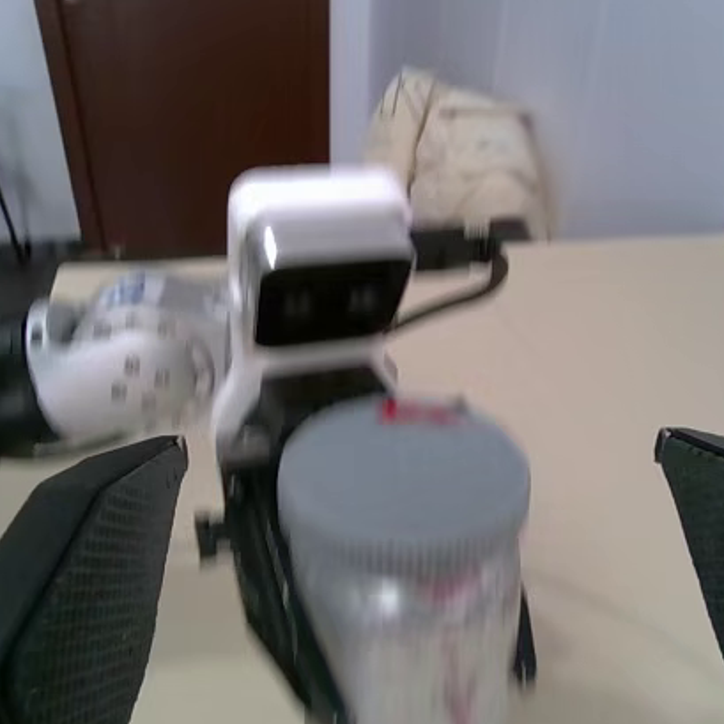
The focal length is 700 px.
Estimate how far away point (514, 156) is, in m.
1.278
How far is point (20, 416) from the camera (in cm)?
25.4
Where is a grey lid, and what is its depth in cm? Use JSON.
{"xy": [392, 485], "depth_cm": 13.6}
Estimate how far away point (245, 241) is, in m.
0.177
